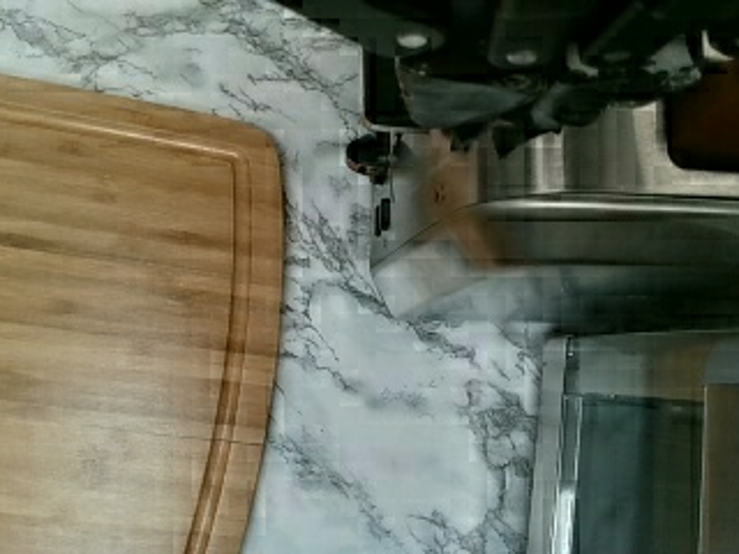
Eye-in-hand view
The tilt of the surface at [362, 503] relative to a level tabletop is 0°.
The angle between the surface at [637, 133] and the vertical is 79°.
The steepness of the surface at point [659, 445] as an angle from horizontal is 9°.
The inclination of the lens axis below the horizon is 76°.
